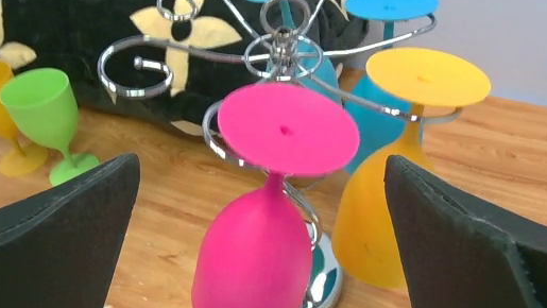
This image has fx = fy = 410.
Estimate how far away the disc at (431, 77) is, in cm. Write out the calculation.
Physical span ≈ 7.4 cm
Edge pixels: (367, 65), (490, 89)
Span in pixels = √((490 − 367)² + (89 − 65)²) = 125 px
Distance = focal length × physical span / span in pixels = 410 × 7.4 / 125 = 24.3 cm
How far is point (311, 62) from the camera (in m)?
0.311
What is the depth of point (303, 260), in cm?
26.7
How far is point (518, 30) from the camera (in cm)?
70.1
